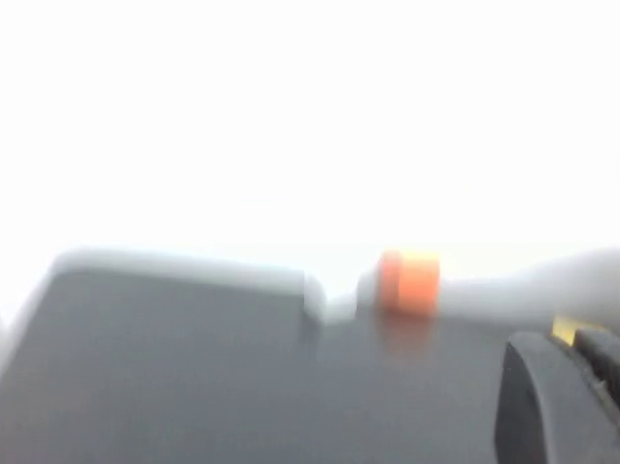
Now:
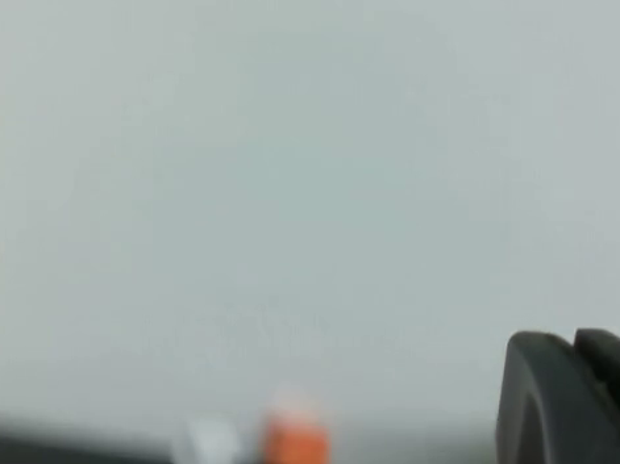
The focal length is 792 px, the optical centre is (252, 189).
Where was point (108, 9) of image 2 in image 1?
out of view
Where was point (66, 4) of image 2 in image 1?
out of view
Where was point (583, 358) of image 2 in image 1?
on the gripper
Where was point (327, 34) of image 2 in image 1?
out of view
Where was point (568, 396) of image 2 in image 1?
on the gripper
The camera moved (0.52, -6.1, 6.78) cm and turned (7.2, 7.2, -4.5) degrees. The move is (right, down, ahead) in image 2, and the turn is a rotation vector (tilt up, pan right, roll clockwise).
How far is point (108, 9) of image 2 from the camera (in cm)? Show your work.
In image 1: out of view, so can't triangulate
Depth ~ 51.4 cm
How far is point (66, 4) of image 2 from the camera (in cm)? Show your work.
In image 1: out of view, so can't triangulate
Depth ~ 50.9 cm
